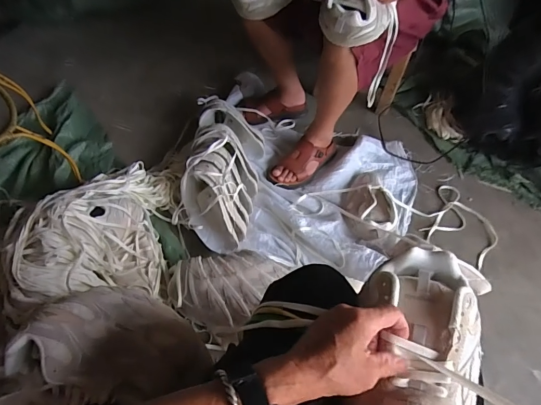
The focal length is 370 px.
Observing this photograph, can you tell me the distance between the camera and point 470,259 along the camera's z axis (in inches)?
45.92

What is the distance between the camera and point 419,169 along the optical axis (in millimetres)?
1377

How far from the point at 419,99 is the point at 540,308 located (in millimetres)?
933

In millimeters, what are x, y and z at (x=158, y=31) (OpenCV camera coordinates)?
(-591, -898, 1904)

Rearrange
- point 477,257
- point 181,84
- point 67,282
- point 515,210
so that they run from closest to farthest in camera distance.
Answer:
point 67,282
point 477,257
point 515,210
point 181,84

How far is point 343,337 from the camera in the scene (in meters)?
0.33

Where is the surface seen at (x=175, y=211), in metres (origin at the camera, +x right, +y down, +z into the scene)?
(-0.308, 0.028, 1.176)

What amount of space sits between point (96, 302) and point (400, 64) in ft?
4.08

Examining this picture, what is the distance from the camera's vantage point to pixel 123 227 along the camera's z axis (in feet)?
3.02

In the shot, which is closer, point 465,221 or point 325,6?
point 325,6

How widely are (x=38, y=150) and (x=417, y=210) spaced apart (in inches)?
58.20

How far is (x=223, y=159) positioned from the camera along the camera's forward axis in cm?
111.6

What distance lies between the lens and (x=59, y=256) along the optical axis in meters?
0.73

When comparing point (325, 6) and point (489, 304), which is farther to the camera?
point (489, 304)

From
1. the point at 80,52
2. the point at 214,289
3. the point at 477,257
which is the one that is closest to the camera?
the point at 214,289

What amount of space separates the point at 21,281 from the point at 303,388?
676mm

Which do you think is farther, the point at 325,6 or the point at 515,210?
the point at 515,210

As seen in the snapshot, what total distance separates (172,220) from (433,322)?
2.978ft

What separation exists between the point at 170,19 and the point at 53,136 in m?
0.90

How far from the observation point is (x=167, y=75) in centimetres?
172.9

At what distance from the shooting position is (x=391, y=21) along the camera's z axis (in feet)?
3.04

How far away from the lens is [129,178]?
110.9cm

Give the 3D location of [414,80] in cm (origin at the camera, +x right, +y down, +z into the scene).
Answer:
(63.4, -54.3, 171.1)
